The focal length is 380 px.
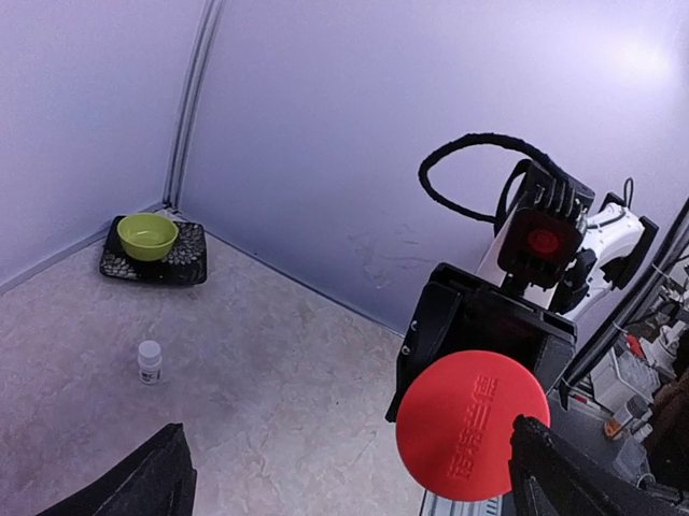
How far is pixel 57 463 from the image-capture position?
0.300 metres

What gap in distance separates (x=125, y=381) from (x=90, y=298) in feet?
0.568

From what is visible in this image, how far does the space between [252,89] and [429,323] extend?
66.8 centimetres

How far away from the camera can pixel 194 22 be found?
2.046 feet

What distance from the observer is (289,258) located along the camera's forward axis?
32.91 inches

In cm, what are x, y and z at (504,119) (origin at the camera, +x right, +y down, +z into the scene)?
(27.0, -23.7, 58.1)

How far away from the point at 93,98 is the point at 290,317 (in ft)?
1.719

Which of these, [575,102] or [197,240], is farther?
[197,240]

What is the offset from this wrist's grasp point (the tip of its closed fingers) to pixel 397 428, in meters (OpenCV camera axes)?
(0.016, 0.005, 0.021)

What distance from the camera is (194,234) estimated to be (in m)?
0.720

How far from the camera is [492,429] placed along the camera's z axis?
10.7cm

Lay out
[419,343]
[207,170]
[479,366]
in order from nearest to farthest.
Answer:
[479,366] → [419,343] → [207,170]

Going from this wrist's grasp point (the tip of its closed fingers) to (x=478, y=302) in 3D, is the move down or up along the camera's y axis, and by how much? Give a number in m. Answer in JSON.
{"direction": "up", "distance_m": 0.026}

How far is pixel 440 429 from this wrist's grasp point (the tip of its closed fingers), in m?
0.034

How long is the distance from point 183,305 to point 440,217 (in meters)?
0.483

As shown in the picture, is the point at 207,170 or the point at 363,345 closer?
the point at 363,345

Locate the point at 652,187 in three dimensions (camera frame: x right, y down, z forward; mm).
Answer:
(560, -130, 528)

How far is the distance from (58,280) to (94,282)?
2.61 inches

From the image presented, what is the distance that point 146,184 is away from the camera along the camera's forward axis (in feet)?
2.501

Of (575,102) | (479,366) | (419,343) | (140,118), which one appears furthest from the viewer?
(140,118)

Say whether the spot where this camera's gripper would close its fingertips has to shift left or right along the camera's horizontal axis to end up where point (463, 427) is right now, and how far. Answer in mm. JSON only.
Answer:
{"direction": "right", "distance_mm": 36}

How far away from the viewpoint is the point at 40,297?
0.468 m

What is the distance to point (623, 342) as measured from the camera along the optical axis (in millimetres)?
804

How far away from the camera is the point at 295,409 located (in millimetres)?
508

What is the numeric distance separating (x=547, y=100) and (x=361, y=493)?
0.664 metres

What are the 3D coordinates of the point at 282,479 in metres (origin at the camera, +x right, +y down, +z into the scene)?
(-0.078, 0.272, 0.409)

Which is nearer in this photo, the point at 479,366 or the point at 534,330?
the point at 479,366
